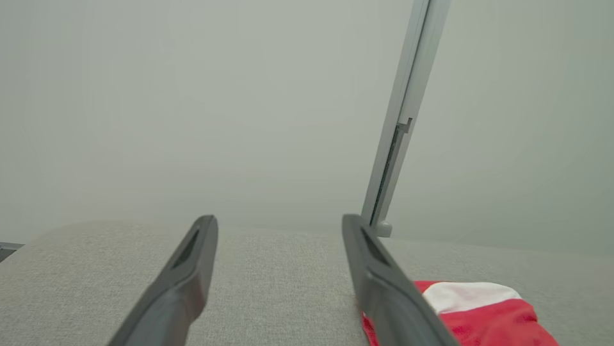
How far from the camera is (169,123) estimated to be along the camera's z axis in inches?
27.33

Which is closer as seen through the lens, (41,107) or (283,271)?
(283,271)

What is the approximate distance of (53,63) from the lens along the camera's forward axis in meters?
0.63

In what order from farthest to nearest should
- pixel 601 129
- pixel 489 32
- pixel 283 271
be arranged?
pixel 601 129
pixel 489 32
pixel 283 271

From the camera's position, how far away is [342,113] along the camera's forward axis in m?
0.72

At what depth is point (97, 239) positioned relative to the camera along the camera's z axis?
0.38 m

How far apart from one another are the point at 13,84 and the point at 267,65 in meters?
0.55

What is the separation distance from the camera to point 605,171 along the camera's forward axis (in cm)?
81.7

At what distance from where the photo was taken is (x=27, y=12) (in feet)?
1.95

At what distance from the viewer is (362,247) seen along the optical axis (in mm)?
88

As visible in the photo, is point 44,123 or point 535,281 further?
point 44,123

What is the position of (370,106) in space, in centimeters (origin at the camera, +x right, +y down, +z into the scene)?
(14.0, -14.6, 72.1)

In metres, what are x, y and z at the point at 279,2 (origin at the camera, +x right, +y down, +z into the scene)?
(-0.054, -0.330, 0.635)

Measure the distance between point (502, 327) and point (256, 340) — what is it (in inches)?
7.66

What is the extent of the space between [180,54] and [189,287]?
2.222 feet

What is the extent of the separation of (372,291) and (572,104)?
3.013 ft

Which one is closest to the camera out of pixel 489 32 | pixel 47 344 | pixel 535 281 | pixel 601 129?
pixel 47 344

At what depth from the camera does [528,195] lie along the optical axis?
82.8cm

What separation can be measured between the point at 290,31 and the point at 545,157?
2.223 feet

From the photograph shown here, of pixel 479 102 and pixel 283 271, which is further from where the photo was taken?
pixel 479 102

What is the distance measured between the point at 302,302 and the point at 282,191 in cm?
47.5

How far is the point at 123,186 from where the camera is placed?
0.73 metres

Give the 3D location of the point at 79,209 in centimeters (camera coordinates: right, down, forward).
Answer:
(-57.4, 8.9, 74.4)
